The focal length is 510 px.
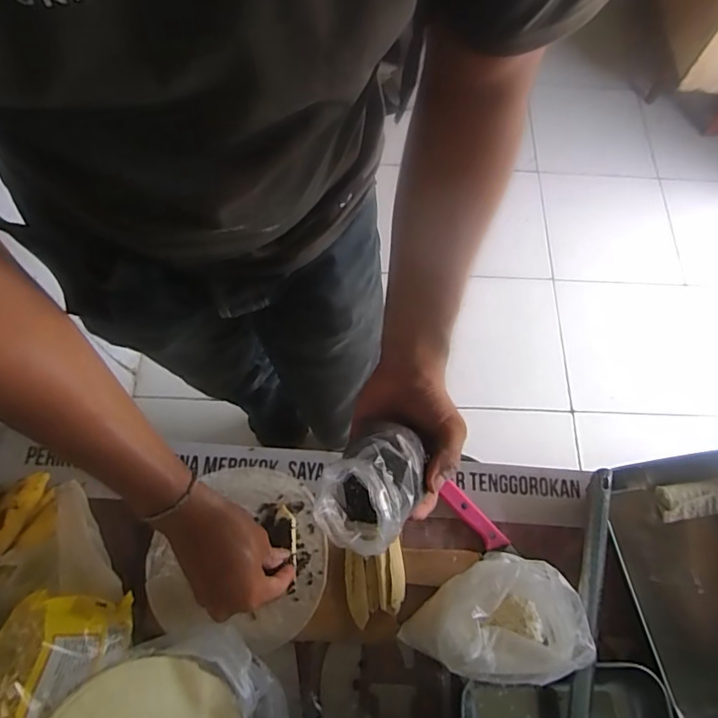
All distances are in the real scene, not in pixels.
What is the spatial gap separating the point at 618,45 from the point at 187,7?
2.126 metres

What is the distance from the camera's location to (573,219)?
1848 mm

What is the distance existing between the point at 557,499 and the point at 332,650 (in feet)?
0.971

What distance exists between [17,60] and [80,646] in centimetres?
43.1

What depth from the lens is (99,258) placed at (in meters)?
0.434

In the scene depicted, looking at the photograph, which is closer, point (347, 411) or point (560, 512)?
point (560, 512)

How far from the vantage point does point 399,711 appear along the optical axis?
1.629 ft

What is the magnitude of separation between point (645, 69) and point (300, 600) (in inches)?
79.15

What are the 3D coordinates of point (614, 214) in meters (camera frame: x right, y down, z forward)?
(0.890, -0.501, 1.757)

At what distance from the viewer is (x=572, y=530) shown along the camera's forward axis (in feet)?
1.865

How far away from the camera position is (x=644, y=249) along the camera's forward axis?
1.659m

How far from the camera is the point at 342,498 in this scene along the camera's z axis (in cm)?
36.9

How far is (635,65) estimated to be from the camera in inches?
69.00

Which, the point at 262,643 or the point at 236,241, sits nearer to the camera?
the point at 236,241

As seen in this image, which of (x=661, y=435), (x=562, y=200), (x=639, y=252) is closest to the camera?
(x=661, y=435)

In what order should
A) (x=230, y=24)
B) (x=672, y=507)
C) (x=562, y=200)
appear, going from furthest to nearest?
(x=562, y=200) > (x=672, y=507) > (x=230, y=24)

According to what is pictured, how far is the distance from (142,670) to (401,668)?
0.805 ft

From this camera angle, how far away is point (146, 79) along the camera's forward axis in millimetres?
221

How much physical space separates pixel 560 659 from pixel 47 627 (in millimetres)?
424

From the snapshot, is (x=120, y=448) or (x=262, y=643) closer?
(x=120, y=448)

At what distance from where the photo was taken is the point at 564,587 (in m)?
0.434

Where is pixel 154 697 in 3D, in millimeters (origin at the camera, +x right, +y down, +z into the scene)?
(-176, 291, 434)

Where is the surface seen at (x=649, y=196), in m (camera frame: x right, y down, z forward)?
(0.970, -0.543, 1.685)
